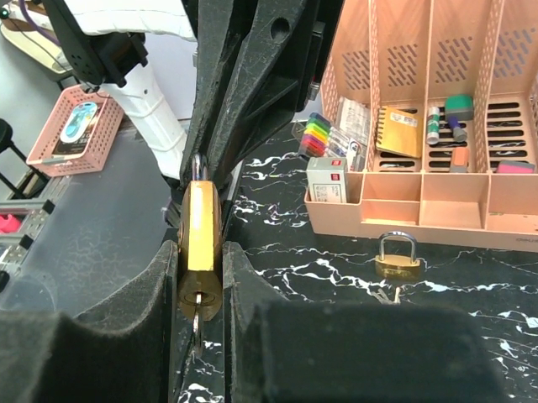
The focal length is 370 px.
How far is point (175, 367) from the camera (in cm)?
9.7
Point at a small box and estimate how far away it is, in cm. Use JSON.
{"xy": [325, 168], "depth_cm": 53.6}
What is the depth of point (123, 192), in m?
0.886
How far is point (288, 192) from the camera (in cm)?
70.5
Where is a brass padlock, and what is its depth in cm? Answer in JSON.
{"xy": [399, 268], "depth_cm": 50.5}
